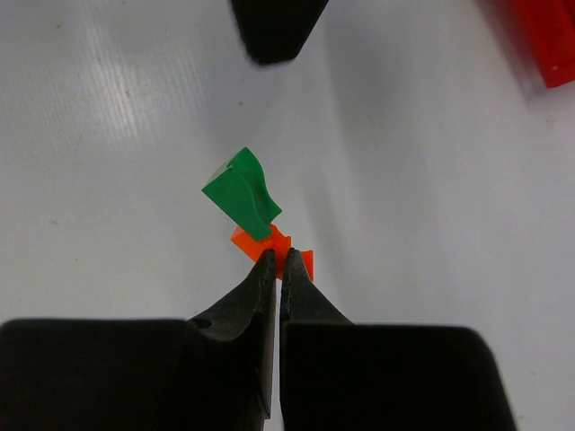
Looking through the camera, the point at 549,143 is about 327 mm away.
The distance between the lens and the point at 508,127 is 318 mm.
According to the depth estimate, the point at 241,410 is 66 mm from the camera.
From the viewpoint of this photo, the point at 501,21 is 300 mm away.
